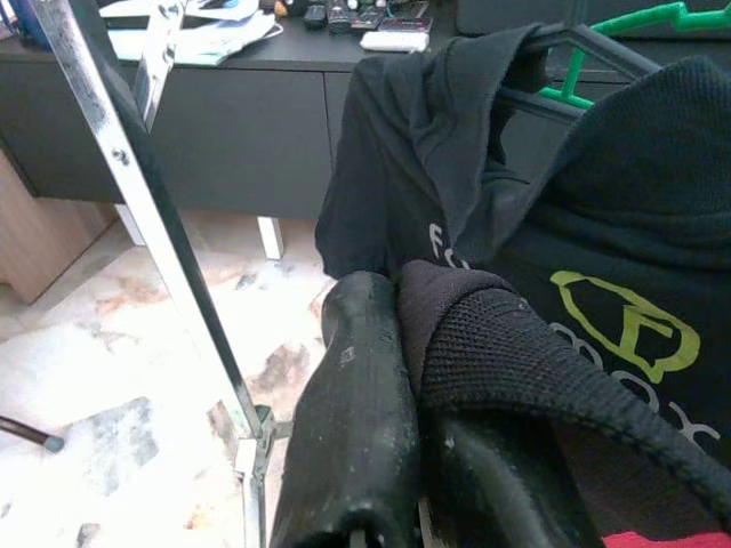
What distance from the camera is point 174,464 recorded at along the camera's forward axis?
852 mm

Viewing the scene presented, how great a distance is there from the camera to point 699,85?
124 mm

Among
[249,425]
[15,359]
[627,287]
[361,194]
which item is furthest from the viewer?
[15,359]

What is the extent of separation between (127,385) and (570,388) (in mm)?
1091

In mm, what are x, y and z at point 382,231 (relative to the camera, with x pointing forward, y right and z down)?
(379, 8, -33)

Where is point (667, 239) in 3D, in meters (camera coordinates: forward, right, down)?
(0.152, 0.097, -0.010)

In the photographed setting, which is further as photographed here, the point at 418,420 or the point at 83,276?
the point at 83,276

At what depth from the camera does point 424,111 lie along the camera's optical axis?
0.810ft

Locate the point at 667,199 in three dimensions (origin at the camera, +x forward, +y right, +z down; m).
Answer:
(0.146, 0.093, -0.023)

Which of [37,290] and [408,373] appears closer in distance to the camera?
[408,373]

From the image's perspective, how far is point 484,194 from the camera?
222 millimetres

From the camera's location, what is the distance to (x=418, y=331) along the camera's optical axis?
6.8 cm

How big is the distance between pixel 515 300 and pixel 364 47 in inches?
32.33

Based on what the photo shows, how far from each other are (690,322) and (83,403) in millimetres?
1085

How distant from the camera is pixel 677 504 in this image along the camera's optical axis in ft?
0.221

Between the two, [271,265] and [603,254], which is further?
[271,265]

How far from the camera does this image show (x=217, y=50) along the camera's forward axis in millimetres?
758

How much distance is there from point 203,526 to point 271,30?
2.990ft

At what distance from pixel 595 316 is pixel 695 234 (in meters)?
0.063

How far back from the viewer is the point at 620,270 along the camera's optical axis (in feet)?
0.567

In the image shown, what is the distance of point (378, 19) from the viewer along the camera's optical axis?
34.62 inches

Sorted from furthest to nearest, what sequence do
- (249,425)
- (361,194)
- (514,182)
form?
(249,425), (361,194), (514,182)
